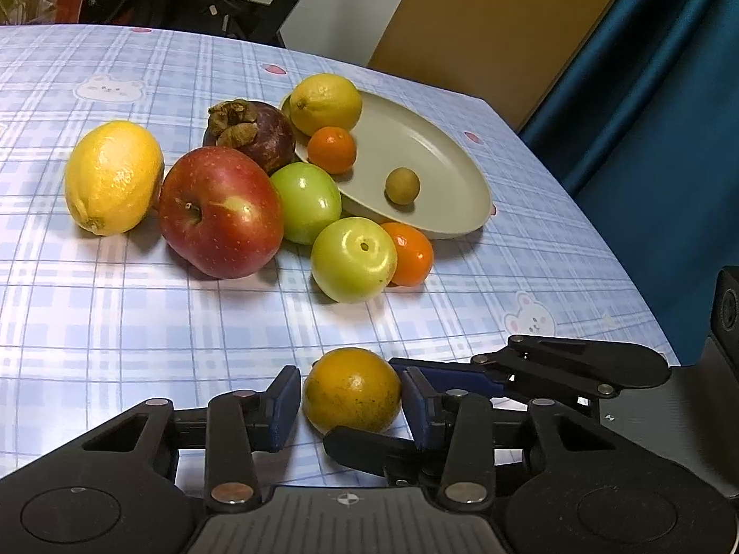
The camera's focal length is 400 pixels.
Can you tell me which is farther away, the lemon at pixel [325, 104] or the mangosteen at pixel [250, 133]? The lemon is further away.
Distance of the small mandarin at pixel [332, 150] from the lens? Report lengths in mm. Somewhere near 268 mm.
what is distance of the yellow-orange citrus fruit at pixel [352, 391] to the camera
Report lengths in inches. The yellow-orange citrus fruit at pixel [352, 391] sits about 5.7 in away.
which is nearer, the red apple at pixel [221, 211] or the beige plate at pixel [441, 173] Looks like the red apple.
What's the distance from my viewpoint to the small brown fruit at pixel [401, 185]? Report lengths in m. The depth is 0.282 m.
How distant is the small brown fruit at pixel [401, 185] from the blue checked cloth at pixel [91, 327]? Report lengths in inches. Somewhere around 8.7 in.
